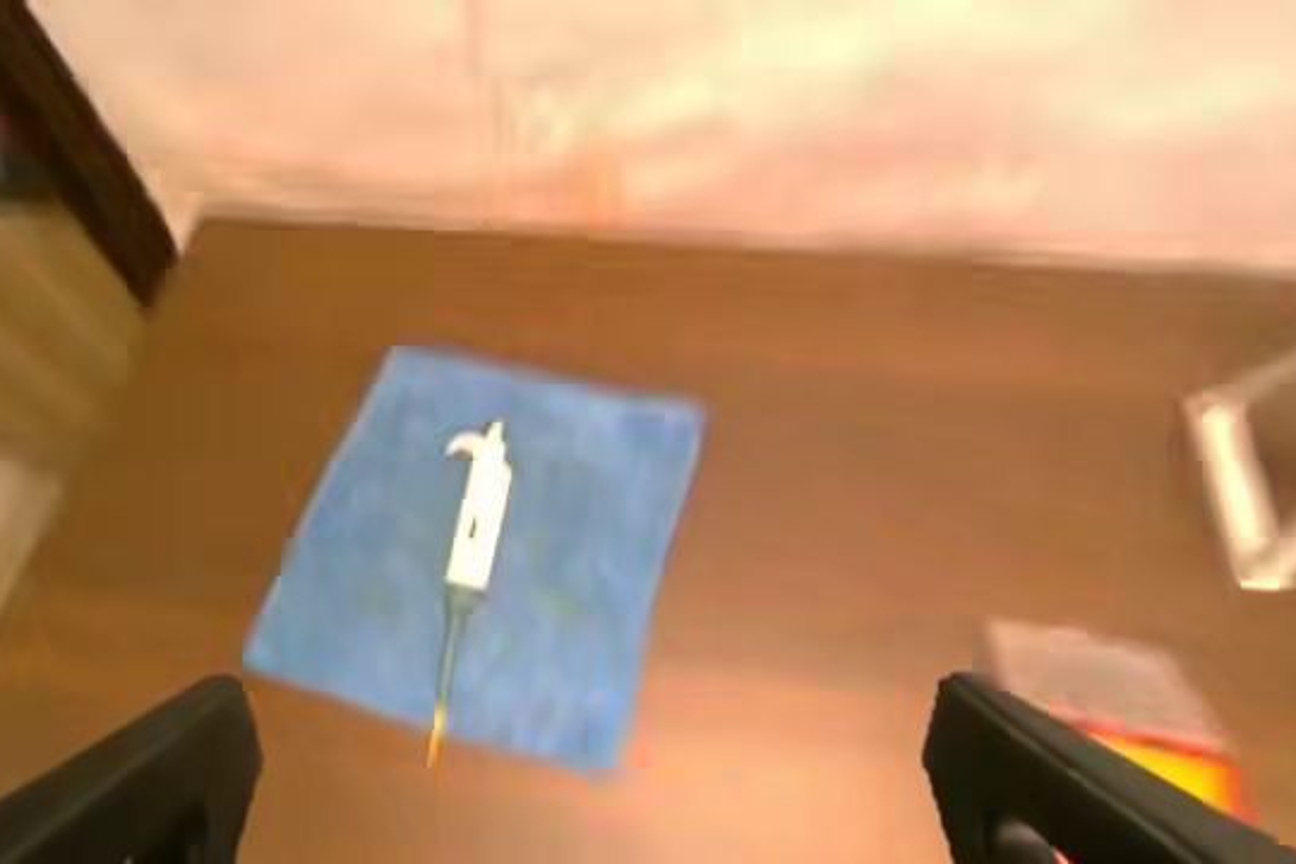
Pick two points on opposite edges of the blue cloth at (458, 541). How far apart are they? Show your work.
Actual size ≈ 28.3 cm
Edge pixels: (310, 503), (657, 592)
Size in the image = √((657 - 310)² + (592 - 503)²) = 358 px
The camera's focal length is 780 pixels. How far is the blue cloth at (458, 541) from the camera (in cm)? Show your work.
Distance = focal length · actual size / size in the image = 780 · 28.3 / 358 = 61.7 cm
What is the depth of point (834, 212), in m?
0.71
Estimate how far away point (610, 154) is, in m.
0.69
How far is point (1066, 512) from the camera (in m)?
0.61
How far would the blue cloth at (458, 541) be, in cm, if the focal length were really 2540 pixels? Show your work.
Distance = focal length · actual size / size in the image = 2540 · 28.3 / 358 = 200.8 cm
